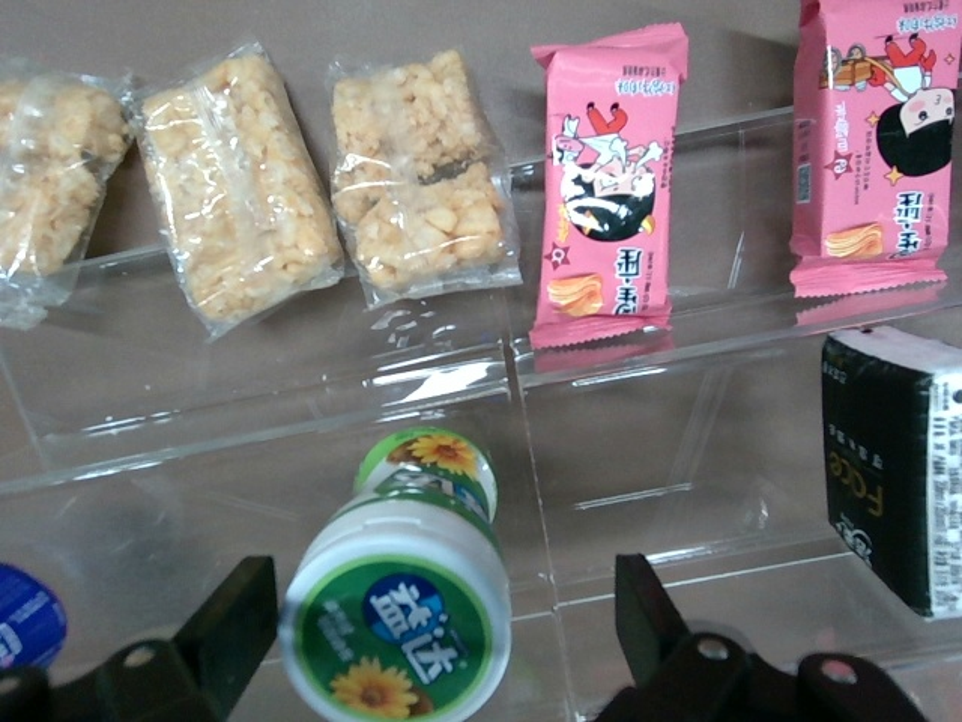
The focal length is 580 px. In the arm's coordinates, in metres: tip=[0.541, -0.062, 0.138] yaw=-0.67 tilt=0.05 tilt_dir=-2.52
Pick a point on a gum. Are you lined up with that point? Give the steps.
Gum: pixel (399, 626)
Spot straight below the gripper: (451, 560)
Error right in the image ≈ -0.010 m
Error up in the image ≈ -0.004 m
Image right, in the arm's axes = (cos(yaw), sin(yaw)) = (cos(-0.67), sin(-0.67)) = (0.784, -0.621)
Image up, in the arm's axes = (-sin(yaw), cos(yaw)) = (0.621, 0.784)
Move = error right × image right + error up × image up = -0.010 × (0.784, -0.621) + (-0.004) × (0.621, 0.784) = (-0.010, 0.003) m
Goal = tip + move = (0.541, -0.062) + (-0.010, 0.003) = (0.531, -0.059) m
Length of the move = √((-0.010)² + 0.003²) = 0.010 m
Lined up (within 0.02 m)? 0.010 < 0.02, so yes
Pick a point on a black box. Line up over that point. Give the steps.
Black box: pixel (893, 468)
Spot straight below the gripper: (451, 560)
Error right in the image ≈ 0.126 m
Error up in the image ≈ 0.018 m
Image right, in the arm's axes = (cos(yaw), sin(yaw)) = (cos(-0.67), sin(-0.67)) = (0.784, -0.621)
Image up, in the arm's axes = (-sin(yaw), cos(yaw)) = (0.621, 0.784)
Move = error right × image right + error up × image up = 0.126 × (0.784, -0.621) + 0.018 × (0.621, 0.784) = (0.110, -0.064) m
Goal = tip + move = (0.541, -0.062) + (0.110, -0.064) = (0.651, -0.126) m
Length of the move = √(0.110² + (-0.064)²) = 0.127 m
Lined up already (within 0.02 m)? 0.127 ≥ 0.02, so no
